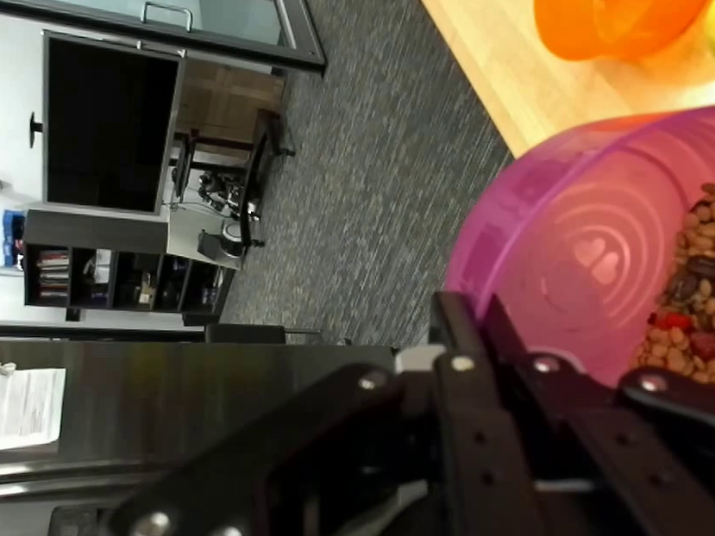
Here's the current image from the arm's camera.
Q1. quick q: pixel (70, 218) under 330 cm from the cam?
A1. No

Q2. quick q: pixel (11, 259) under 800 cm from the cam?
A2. Yes

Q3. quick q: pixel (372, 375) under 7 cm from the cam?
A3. No

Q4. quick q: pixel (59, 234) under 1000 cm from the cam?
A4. Yes

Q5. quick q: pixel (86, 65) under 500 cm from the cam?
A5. Yes

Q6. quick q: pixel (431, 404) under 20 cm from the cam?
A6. Yes

